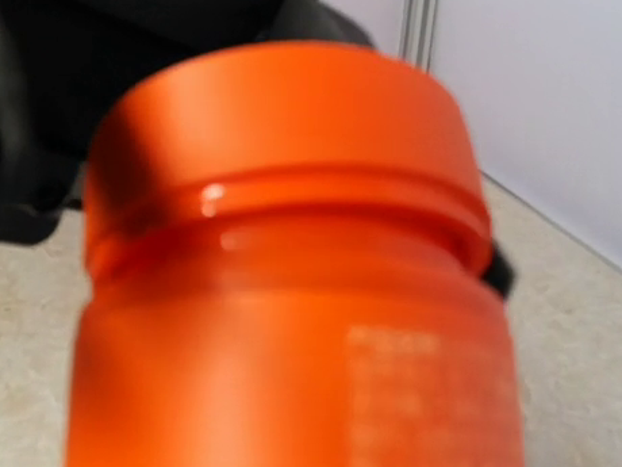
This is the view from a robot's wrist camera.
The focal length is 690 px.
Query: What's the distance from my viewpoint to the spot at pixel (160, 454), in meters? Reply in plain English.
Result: Relative to the camera, the spot at pixel (160, 454) sits at a depth of 0.054 meters.
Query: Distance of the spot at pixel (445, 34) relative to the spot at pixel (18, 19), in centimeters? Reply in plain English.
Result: The direct distance between the spot at pixel (18, 19) and the spot at pixel (445, 34) works out to 82.1 centimeters.
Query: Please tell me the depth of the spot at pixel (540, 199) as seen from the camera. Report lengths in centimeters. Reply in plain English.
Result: From where the picture was taken, the spot at pixel (540, 199) is about 77.4 centimeters away.
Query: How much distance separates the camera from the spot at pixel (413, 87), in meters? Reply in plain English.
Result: Relative to the camera, the spot at pixel (413, 87) sits at a depth of 0.074 meters.
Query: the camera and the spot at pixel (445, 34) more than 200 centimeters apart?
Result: No
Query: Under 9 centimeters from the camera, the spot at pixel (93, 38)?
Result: No
